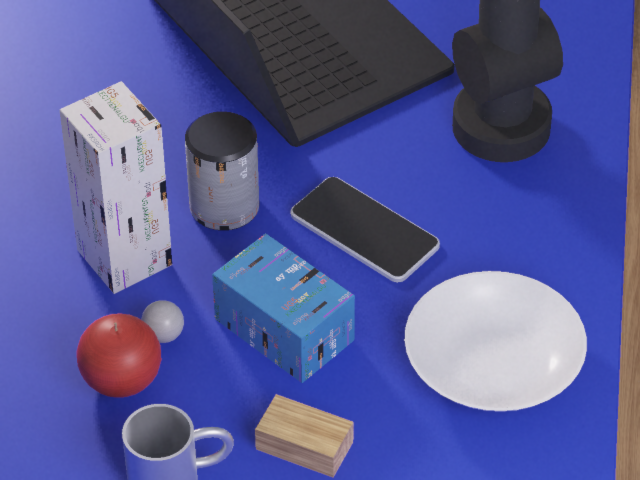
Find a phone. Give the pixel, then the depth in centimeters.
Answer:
(365, 229), 226.3 centimeters

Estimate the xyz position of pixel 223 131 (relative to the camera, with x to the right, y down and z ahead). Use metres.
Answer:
(-0.099, -0.111, 2.218)

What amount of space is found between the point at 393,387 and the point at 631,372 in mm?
1212

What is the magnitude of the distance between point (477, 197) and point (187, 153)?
0.32 metres

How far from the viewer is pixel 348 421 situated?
6.760ft

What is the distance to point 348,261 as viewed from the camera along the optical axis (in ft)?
7.36

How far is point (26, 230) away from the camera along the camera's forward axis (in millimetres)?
2276

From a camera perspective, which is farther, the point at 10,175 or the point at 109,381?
the point at 10,175

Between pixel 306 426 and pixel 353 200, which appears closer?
pixel 306 426

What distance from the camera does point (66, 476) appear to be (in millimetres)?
2058

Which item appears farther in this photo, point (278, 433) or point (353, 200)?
point (353, 200)

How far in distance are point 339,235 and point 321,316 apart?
6.93 inches

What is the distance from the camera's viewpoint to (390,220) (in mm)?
2272

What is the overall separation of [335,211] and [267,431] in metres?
0.32

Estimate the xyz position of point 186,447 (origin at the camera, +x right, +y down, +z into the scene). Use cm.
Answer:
(-12.3, 19.1, 198.6)

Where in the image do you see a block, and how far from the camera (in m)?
(304,435), 2.049 m

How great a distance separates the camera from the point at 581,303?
2.20 m

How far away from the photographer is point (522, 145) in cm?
232.2

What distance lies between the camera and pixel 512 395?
6.948 feet
